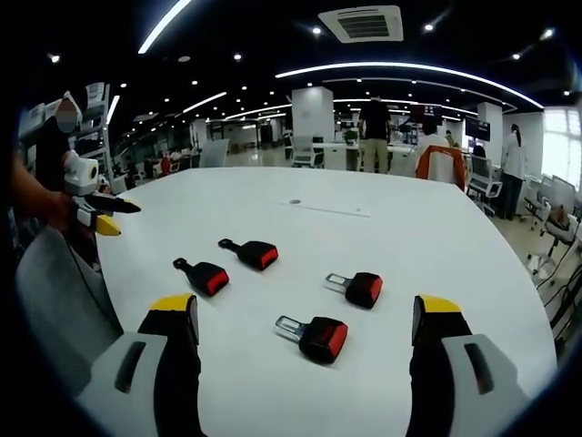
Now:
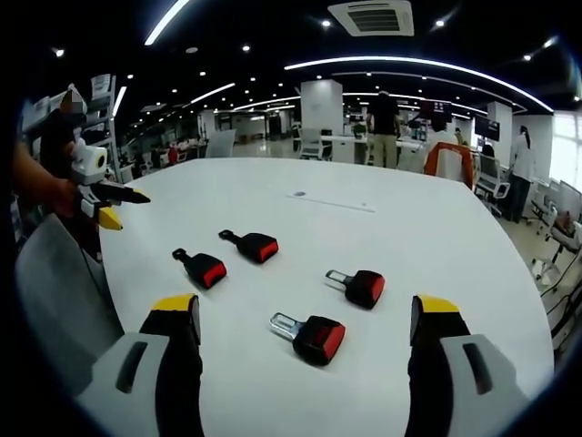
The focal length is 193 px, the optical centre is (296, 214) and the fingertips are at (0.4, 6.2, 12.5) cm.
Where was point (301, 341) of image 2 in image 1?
[307, 341]
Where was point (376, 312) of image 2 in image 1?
[375, 312]
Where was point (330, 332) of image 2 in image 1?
[334, 331]
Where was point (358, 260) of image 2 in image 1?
[355, 263]
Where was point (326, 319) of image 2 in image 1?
[330, 319]
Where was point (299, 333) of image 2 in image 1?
[304, 334]
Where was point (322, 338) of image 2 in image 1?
[327, 337]
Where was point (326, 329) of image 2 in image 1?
[330, 328]
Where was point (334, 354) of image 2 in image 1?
[338, 352]
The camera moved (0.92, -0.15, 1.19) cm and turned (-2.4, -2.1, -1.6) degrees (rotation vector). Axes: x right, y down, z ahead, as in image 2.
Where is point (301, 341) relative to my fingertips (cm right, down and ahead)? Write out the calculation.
Same point in image 1: (307, 341)
Lens distortion: too large to triangulate
Depth by eye ≈ 17.2 cm
Right of the camera ≈ 0.5 cm
Down from the camera ≈ 13.4 cm
From the fingertips = (right, down, depth) - fingertips = (0.5, 13.4, 17.2) - (0.4, 6.2, 12.5) = (0.1, 7.2, 4.7) cm
Between the fingers? no
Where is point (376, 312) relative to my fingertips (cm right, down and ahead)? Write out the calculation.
Same point in image 1: (375, 312)
Lens distortion: too large to triangulate
Depth by eye ≈ 22.4 cm
Right of the camera ≈ 10.9 cm
Down from the camera ≈ 13.5 cm
From the fingertips = (right, down, depth) - fingertips = (10.9, 13.5, 22.4) - (0.4, 6.2, 12.5) = (10.5, 7.3, 9.9) cm
Between the fingers? no
